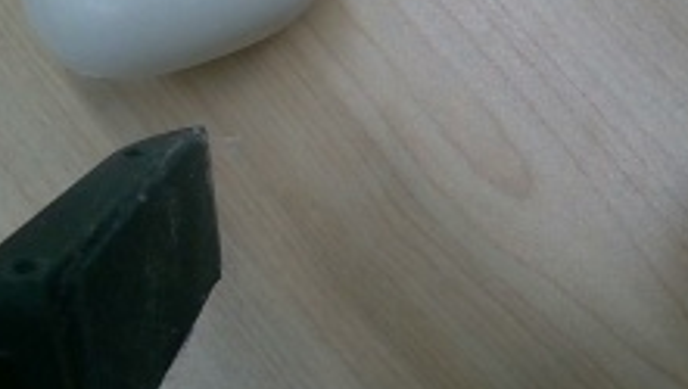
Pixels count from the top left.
What's the distance from my viewpoint to the spot at pixel (48, 88)? It's roughly 14cm from the lens.
Depth of the spot at pixel (412, 340) from the viewer? About 12cm.
How far away does the spot at pixel (409, 126) sit from the point where this was shot? The depth is 12cm.
Tell me how far into the scene the spot at pixel (589, 129) sits, measured from the camera. Around 11cm.
Work out how far the spot at pixel (396, 300) is from the camera's viewpoint. About 12cm.
